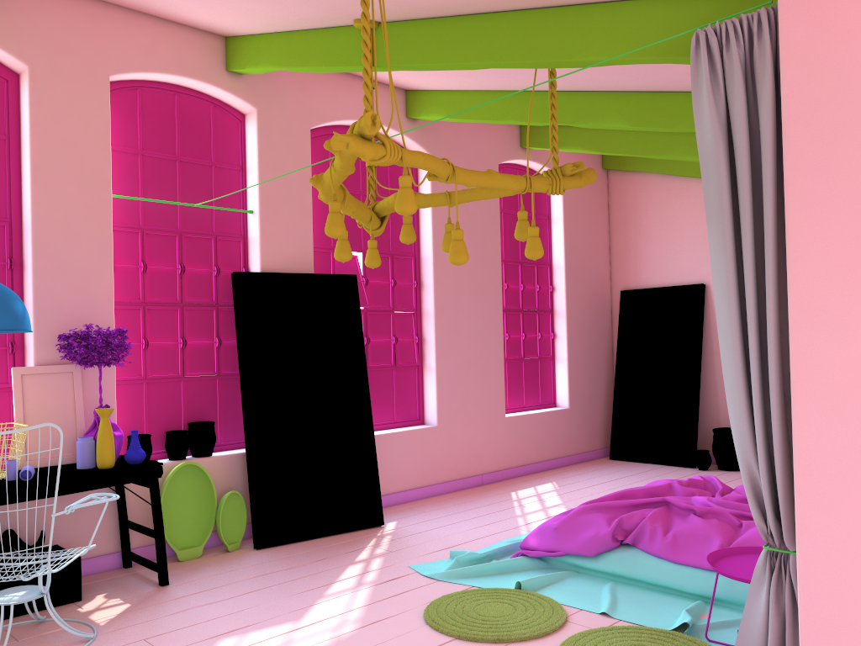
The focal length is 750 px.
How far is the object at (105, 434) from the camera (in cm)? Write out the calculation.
Edge pixels: (103, 407), (105, 469)
True size ≈ 39.6 cm
Size in pixels = √((105 − 103)² + (469 − 407)²) = 62 px
Depth = focal length × true size / size in pixels = 750 × 39.6 / 62 = 479.0 cm
